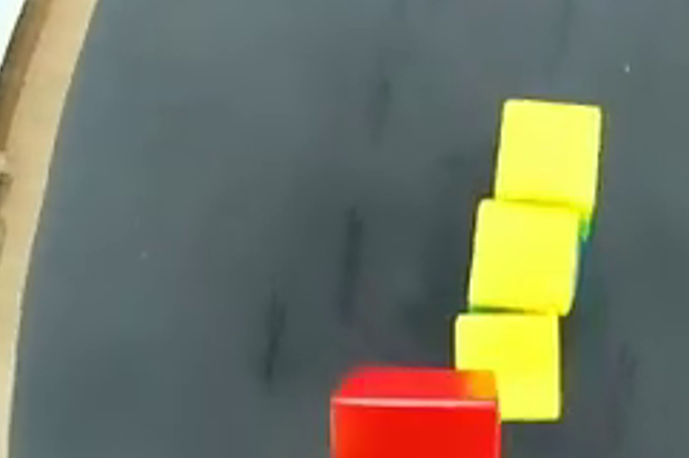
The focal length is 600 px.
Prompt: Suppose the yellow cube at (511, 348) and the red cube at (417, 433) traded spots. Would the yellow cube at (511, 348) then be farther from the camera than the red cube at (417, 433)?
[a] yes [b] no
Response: [b] no

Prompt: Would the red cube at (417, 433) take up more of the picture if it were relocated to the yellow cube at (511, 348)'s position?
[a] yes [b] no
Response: [b] no

